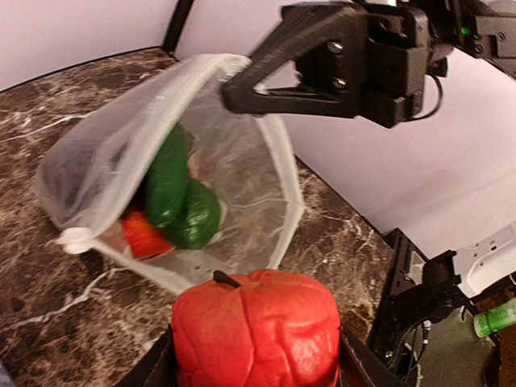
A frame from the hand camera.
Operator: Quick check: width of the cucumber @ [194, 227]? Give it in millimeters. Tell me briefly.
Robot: The span of the cucumber @ [194, 227] from edge to edge is 37 mm.
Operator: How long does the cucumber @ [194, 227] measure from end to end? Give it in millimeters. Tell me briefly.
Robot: Measured along its longest side, the cucumber @ [194, 227] is about 59 mm.
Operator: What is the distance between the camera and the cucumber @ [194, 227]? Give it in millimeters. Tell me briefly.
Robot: Measured from the camera, the cucumber @ [194, 227] is 234 mm away.
